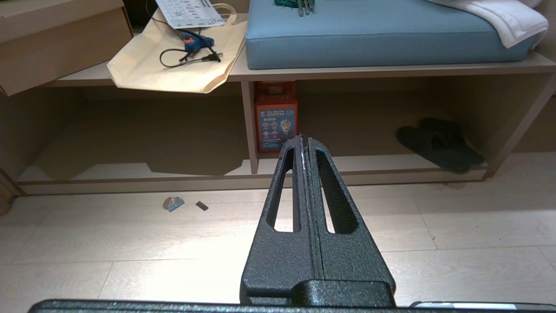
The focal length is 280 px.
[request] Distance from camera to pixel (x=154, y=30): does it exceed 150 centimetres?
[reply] No.
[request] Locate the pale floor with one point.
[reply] (x=130, y=243)
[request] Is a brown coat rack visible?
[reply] No.
